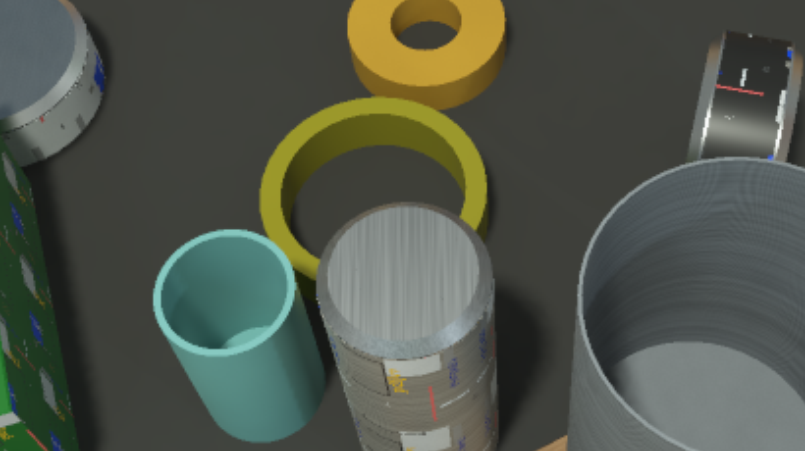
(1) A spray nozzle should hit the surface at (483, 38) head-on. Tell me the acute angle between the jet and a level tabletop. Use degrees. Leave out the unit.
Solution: 90
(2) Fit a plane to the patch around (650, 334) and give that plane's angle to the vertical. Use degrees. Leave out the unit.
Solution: 1
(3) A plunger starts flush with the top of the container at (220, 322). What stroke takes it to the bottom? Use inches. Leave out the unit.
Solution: 2.9
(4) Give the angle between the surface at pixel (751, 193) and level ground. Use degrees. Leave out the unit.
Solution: 90
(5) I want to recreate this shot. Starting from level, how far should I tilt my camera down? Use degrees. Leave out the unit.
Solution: 60
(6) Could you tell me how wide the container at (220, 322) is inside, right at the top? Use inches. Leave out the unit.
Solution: 1.7
